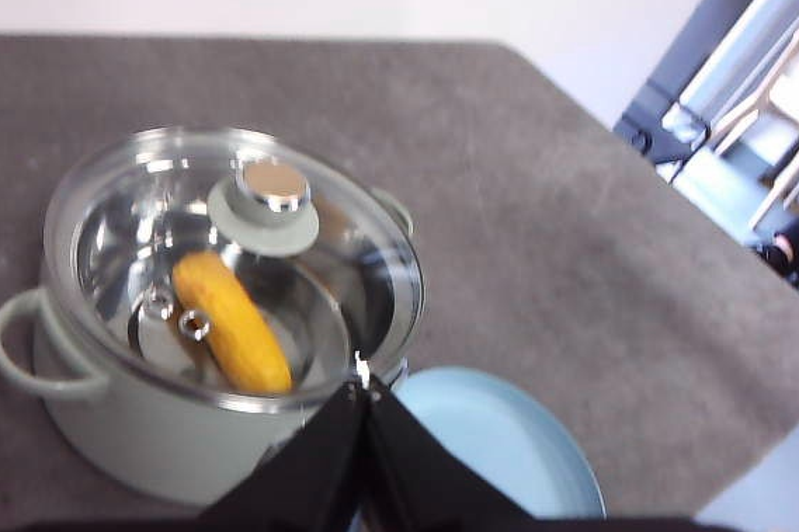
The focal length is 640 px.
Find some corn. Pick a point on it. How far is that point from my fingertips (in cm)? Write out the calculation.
Where the fingertips would meet: pixel (362, 396), depth ≈ 13.3 cm
Corn: pixel (242, 340), depth ≈ 42.7 cm
Ahead = object depth - fingertip depth = 42.7 - 13.3 = 29.4 cm
Right of the fingertips ≈ -8.1 cm
Down from the fingertips ≈ 2.2 cm
Straight-line distance = √(ahead² + right² + down²) = √(29.4² + (-8.1)² + 2.2²) = 30.6 cm
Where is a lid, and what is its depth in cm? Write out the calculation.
Location: (254, 221)
Edge pixels: (53, 198), (411, 336)
Size in pixels = √((411 - 53)² + (336 - 198)²) = 384 px
True size ≈ 23.9 cm
Distance from the camera = focal length × true size / size in pixels = 640 × 23.9 / 384 = 39.8 cm
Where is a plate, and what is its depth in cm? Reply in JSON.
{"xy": [485, 420], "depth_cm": 54.7}
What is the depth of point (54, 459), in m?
0.422
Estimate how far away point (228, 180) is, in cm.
38.7
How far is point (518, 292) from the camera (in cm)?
69.4
